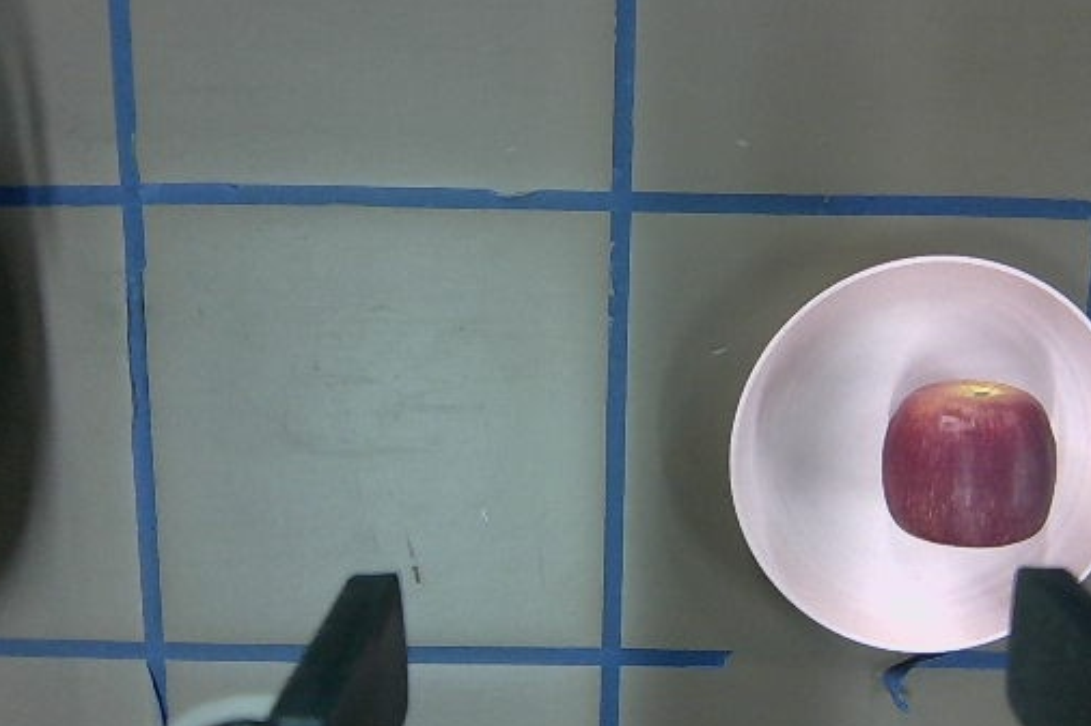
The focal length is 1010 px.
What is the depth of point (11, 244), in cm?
49.7
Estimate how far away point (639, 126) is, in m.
0.49
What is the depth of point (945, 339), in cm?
50.7
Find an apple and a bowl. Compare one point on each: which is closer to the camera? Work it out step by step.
Apple: pixel (971, 442), depth ~ 44.1 cm
Bowl: pixel (908, 324), depth ~ 50.5 cm
Depths: 44.1 < 50.5
Answer: apple
